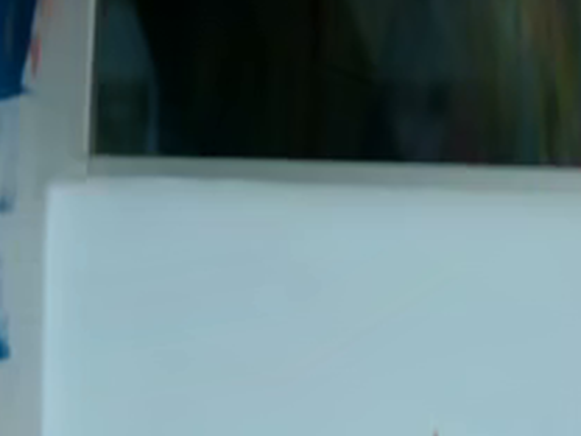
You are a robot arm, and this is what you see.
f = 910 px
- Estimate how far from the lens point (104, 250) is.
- 0.800 m
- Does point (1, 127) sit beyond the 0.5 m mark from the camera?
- Yes
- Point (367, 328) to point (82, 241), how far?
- 0.263 m
